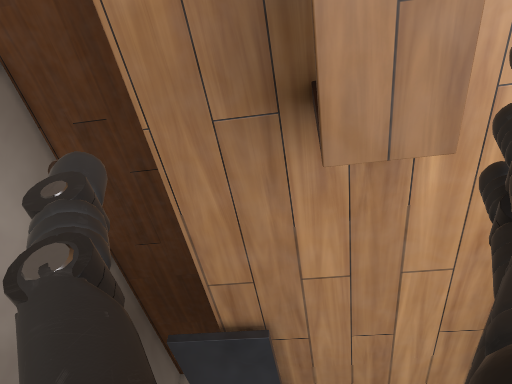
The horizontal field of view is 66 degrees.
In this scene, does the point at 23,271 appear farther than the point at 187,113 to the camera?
No

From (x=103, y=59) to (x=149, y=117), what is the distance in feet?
2.945

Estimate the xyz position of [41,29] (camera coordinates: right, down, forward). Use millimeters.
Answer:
(-674, -510, 1228)

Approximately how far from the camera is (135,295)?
2.091 meters

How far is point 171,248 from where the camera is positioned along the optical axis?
1845mm

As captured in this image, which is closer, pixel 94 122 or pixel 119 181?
pixel 94 122

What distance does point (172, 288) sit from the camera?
6.691 feet

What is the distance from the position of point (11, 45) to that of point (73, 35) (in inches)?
8.53

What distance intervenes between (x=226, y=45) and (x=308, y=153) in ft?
0.607

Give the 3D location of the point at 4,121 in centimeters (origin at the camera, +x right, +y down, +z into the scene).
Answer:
(-83.2, -23.3, 129.4)

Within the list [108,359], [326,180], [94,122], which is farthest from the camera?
[94,122]

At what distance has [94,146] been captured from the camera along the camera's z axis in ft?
4.916

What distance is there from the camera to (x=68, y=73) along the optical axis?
4.320 ft

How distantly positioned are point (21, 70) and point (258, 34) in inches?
47.00

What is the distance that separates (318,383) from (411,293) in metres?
0.402

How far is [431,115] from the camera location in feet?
1.175

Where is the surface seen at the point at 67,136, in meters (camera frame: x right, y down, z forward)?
(-0.711, -0.209, 1.475)

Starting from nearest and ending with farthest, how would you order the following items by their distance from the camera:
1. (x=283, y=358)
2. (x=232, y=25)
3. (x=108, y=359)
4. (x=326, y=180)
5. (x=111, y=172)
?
(x=108, y=359) < (x=232, y=25) < (x=326, y=180) < (x=283, y=358) < (x=111, y=172)

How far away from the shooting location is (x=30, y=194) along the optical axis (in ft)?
0.391

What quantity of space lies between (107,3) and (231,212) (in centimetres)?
33.6

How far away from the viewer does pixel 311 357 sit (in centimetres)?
90.7

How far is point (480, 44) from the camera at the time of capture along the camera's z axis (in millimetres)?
450

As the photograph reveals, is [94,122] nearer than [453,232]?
No
